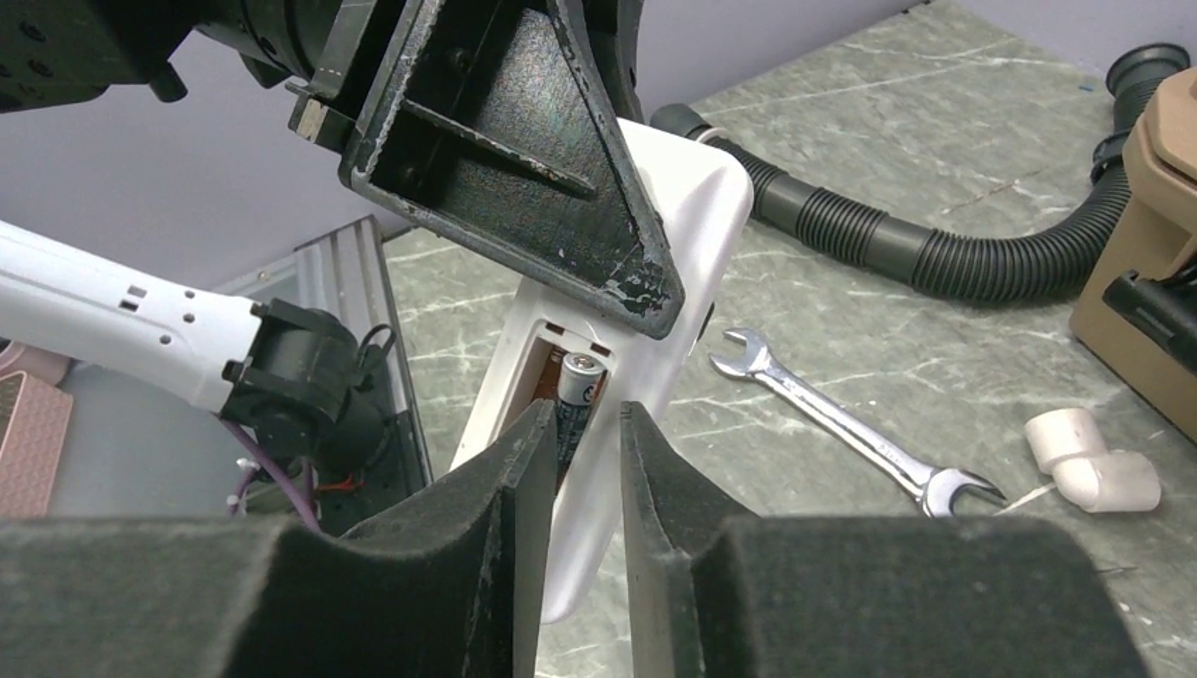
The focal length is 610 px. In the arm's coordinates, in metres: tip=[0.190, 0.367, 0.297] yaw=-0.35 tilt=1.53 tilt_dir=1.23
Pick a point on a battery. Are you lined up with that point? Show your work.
Battery: pixel (579, 380)
Where the gripper would land if lowered vertically: (585, 413)
Gap right in the picture ≈ 0.001 m
Gap up in the picture ≈ 0.004 m
Picture right, in the arm's axes = (cos(yaw), sin(yaw)) = (cos(-0.35), sin(-0.35)) = (0.939, -0.343)
Picture up, in the arm's axes = (-sin(yaw), cos(yaw)) = (0.343, 0.939)
Move = gap right * picture right + gap up * picture up = 0.001 * (0.939, -0.343) + 0.004 * (0.343, 0.939) = (0.002, 0.003) m
Goal = tip + move = (0.190, 0.367) + (0.002, 0.003) = (0.192, 0.370) m
Distance to move = sqrt(0.002^2 + 0.003^2) = 0.004 m
Lined up (within 0.02 m)? 0.004 < 0.02, so yes
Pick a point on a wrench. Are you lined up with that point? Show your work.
Wrench: pixel (933, 483)
Where the gripper would land if lowered vertically: (585, 413)
Gap right in the picture ≈ 0.156 m
Gap up in the picture ≈ 0.089 m, after correcting for the viewing angle (in raw pixels, the point is below the landing spot)
Picture right, in the arm's axes = (cos(yaw), sin(yaw)) = (cos(-0.35), sin(-0.35)) = (0.939, -0.343)
Picture up, in the arm's axes = (-sin(yaw), cos(yaw)) = (0.343, 0.939)
Move = gap right * picture right + gap up * picture up = 0.156 * (0.939, -0.343) + 0.089 * (0.343, 0.939) = (0.177, 0.030) m
Goal = tip + move = (0.190, 0.367) + (0.177, 0.030) = (0.367, 0.397) m
Distance to move = sqrt(0.177^2 + 0.030^2) = 0.180 m
Lined up (within 0.02 m)? 0.180 >= 0.02, so no
